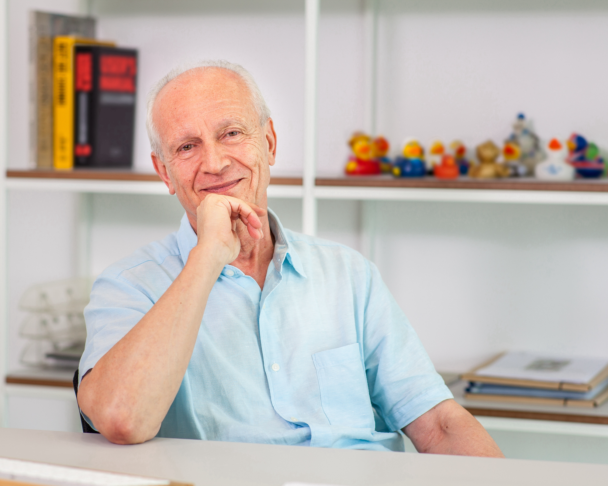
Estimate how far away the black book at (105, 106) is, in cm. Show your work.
Edge pixels: (106, 47), (104, 166)
True size ≈ 22.3 cm
Size in the image = √((106 − 104)² + (166 − 47)²) = 119 px
Focal length ≈ 1270 px
Distance from the camera = focal length × true size / size in the image = 1270 × 22.3 / 119 = 238.0 cm
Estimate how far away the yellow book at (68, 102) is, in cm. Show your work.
Edge pixels: (84, 38), (66, 168)
True size ≈ 24.2 cm
Size in the image = √((84 − 66)² + (168 − 38)²) = 131 px
Distance from the camera = focal length × true size / size in the image = 1270 × 24.2 / 131 = 234.6 cm
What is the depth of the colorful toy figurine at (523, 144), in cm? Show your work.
Edge pixels: (514, 121), (533, 175)
True size ≈ 10.1 cm
Size in the image = √((533 − 514)² + (175 − 121)²) = 57 px
Distance from the camera = focal length × true size / size in the image = 1270 × 10.1 / 57 = 225.0 cm
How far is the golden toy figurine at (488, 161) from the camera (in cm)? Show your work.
Edge pixels: (468, 171), (508, 171)
True size ≈ 7.1 cm
Size in the image = 508 − 468 = 40 px
Distance from the camera = focal length × true size / size in the image = 1270 × 7.1 / 40 = 225.4 cm
